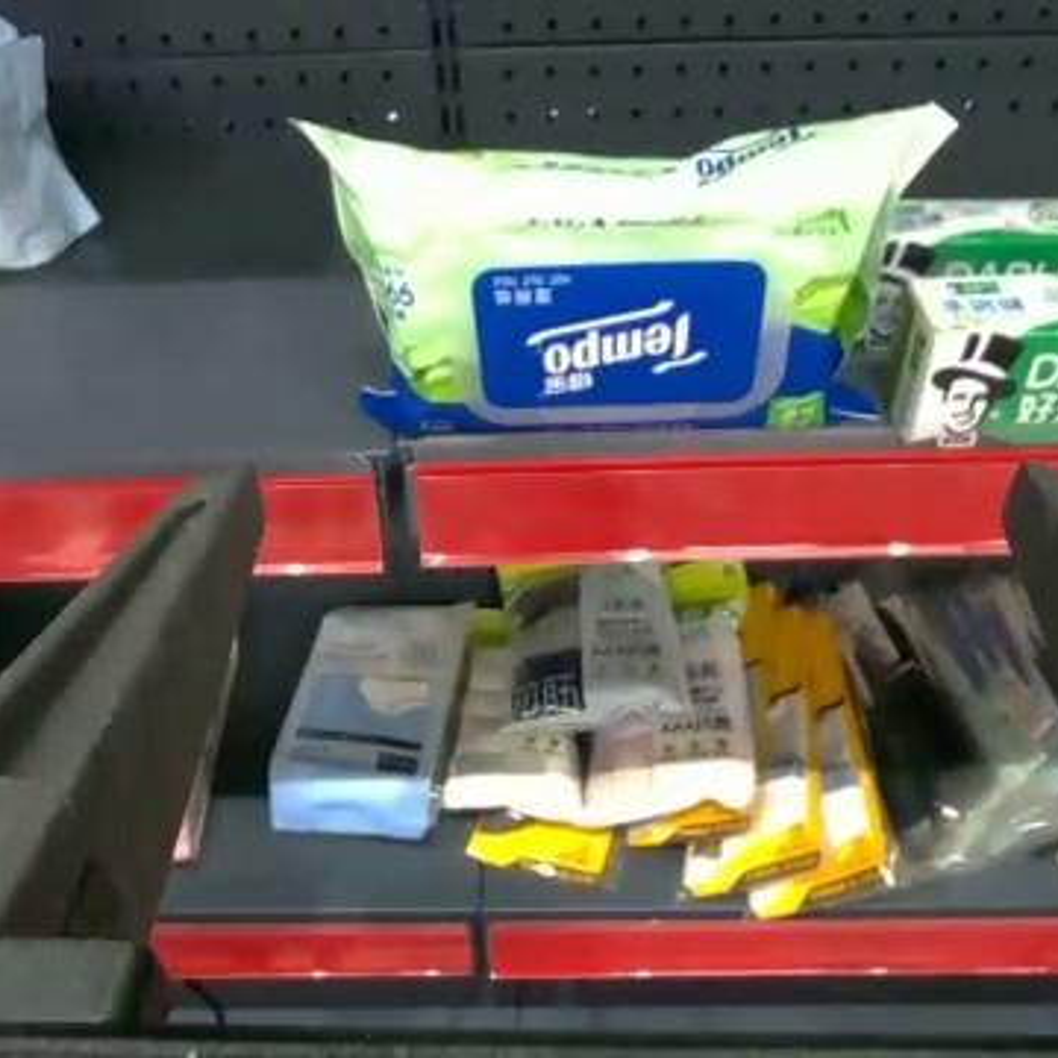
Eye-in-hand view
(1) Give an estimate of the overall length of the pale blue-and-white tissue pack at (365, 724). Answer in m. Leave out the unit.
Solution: 0.179
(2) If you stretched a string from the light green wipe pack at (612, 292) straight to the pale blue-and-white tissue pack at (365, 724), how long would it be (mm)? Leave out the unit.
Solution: 487
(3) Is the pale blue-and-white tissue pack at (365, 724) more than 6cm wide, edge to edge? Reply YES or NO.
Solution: YES
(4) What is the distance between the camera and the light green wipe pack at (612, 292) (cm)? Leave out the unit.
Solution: 31.5
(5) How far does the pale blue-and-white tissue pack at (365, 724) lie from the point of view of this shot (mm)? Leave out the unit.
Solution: 723
